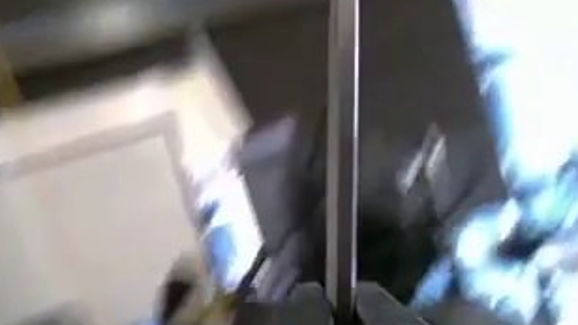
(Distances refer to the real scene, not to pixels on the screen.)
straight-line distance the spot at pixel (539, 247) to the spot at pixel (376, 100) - 124 cm
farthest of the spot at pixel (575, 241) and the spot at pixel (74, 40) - the spot at pixel (74, 40)
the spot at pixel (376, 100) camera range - 325 cm
